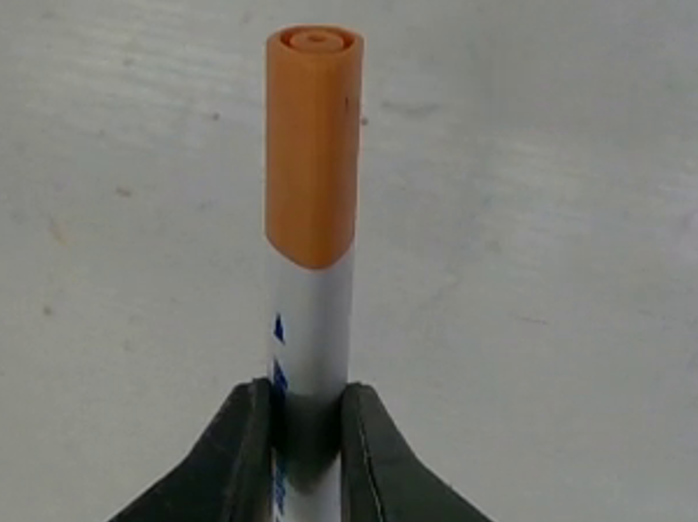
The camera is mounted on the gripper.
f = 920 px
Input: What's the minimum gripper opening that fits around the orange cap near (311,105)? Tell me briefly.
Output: From the image, the width of the orange cap near (311,105) is estimated at 12 millimeters.
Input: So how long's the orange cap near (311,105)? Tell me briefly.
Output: A ruler laid along the orange cap near (311,105) would read about 32 millimeters.
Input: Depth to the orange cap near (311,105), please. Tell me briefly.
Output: The z-distance from the camera to the orange cap near (311,105) is 112 millimeters.
